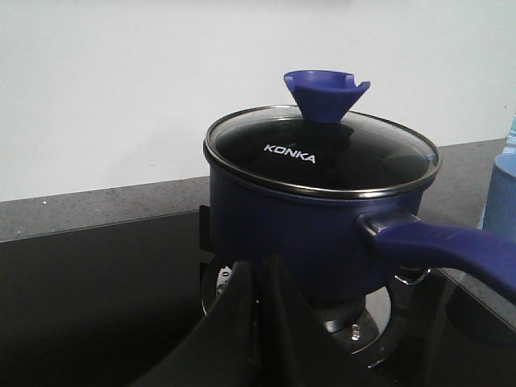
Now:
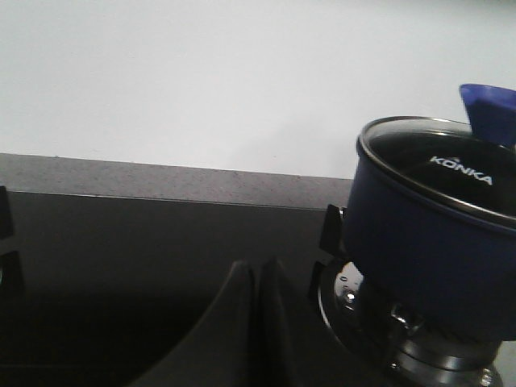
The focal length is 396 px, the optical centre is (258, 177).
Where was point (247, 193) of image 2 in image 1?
[127, 209]
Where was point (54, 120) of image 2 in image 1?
out of view
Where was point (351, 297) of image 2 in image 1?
hidden
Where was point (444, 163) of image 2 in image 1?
[276, 150]
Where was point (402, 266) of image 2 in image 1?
[260, 253]
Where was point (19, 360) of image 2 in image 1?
out of view
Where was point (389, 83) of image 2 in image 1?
[247, 75]
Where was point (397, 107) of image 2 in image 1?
[260, 97]
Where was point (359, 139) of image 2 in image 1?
[204, 142]
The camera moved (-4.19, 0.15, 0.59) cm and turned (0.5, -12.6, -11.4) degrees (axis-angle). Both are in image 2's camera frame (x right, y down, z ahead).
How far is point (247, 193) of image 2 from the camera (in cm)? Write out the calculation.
Match in image 1: (127, 209)
Lens distortion: small
With the camera's turn undone = (127, 209) rotated by (-0.5, 12.6, 11.4) degrees = (214, 194)
Shift in x = 214 - 247 = -33 px
Pixels from centre = 214 - 258 = -44 px
Depth = (focal length * move right - pixels from centre * move ahead) / shift = (396 * (-4.19) - (-44) * 0.59) / (-33) = (-1659.24 - (-25.96)) / (-33) = -1633.28 / (-33) = 49.5 cm
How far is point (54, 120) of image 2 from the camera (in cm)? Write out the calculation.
Match in image 1: out of view, so can't triangulate
Depth by eye ≈ 49.0 cm
